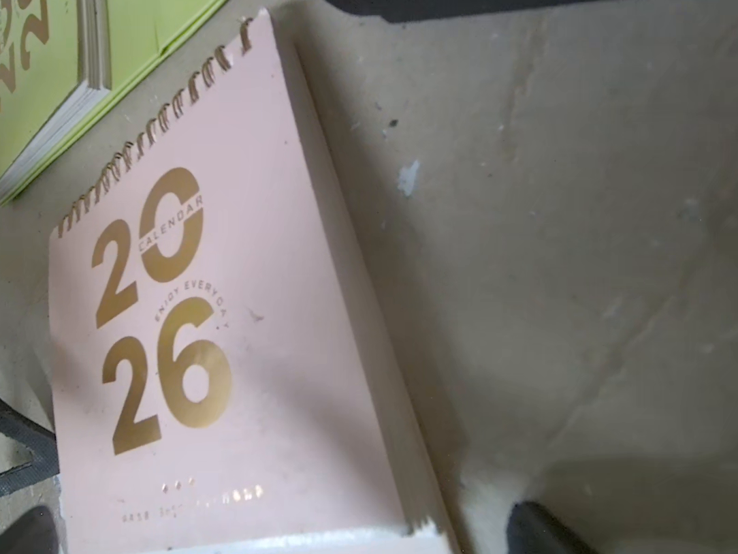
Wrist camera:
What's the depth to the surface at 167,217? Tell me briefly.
The surface at 167,217 sits 5.9 in from the camera.
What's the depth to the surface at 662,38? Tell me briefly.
The surface at 662,38 sits 4.0 in from the camera.
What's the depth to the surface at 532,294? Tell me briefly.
The surface at 532,294 sits 4.3 in from the camera.
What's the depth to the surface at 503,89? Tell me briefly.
The surface at 503,89 sits 4.5 in from the camera.
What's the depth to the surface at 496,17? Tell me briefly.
The surface at 496,17 sits 4.6 in from the camera.
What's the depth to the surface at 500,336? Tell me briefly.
The surface at 500,336 sits 4.4 in from the camera.
